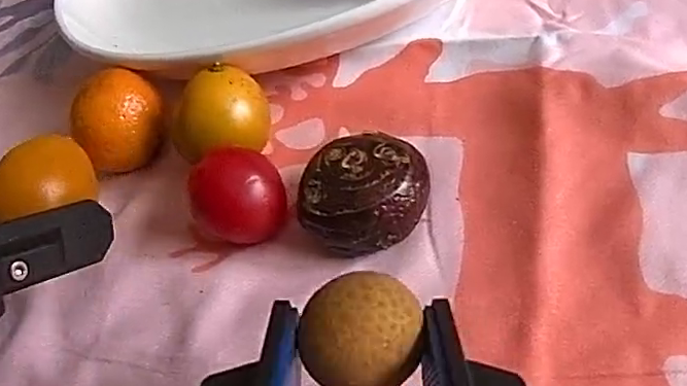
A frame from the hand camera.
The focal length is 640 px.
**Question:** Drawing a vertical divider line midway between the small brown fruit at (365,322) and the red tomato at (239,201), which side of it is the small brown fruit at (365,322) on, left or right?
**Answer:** Right

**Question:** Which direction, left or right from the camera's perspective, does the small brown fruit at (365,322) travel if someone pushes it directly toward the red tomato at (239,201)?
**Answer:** Left

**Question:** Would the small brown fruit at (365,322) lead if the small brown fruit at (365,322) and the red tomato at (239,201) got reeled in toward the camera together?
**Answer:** Yes

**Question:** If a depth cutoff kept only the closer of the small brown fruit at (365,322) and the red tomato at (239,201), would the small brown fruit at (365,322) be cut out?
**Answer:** No

